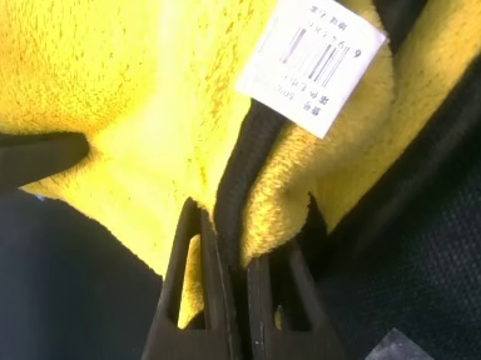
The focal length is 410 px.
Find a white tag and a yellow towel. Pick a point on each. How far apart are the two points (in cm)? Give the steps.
White tag: at (318, 45), depth ~ 7.7 cm
Yellow towel: at (113, 65), depth ~ 12.1 cm
Offset across the image ~ 4.9 cm
Depth offset = 12.1 - 7.7 = 4.4 cm
Total distance = sqrt(offset across the image**2 + depth offset**2) = sqrt(4.9**2 + 4.4**2) = 6.6 cm
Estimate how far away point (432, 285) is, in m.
0.121
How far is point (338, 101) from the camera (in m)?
0.077
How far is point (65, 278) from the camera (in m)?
0.235
